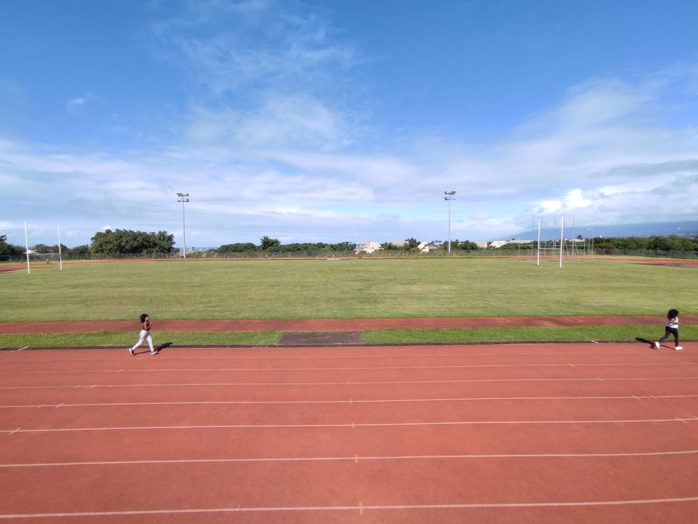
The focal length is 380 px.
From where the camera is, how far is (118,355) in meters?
11.9

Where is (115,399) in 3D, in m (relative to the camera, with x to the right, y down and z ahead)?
(-5.34, 3.15, 8.63)

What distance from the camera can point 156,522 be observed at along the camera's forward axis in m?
4.98

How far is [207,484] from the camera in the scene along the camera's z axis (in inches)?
224

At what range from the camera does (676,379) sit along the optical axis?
379 inches

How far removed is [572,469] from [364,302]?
1515cm

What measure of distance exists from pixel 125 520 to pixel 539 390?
850cm

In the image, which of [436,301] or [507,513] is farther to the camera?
[436,301]

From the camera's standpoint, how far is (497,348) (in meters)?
12.2

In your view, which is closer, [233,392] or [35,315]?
[233,392]

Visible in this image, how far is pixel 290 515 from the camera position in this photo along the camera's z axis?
5.09m

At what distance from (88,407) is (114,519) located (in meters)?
4.04

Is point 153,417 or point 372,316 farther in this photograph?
point 372,316

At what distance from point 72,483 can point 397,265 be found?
4862 centimetres

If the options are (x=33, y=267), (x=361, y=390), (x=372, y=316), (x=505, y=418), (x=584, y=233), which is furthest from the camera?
(x=584, y=233)

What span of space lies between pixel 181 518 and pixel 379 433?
346 centimetres

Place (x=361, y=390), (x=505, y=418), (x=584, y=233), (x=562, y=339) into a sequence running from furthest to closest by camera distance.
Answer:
(x=584, y=233), (x=562, y=339), (x=361, y=390), (x=505, y=418)

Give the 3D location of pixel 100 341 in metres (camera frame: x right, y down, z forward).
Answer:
(-8.82, 2.84, 13.40)

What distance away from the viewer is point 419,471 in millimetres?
5914

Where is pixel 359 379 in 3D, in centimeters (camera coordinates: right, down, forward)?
(27, 307, 975)

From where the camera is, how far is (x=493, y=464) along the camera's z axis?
6.12 meters

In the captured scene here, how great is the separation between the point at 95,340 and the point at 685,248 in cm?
9902

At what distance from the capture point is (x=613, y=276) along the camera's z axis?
33.7 meters
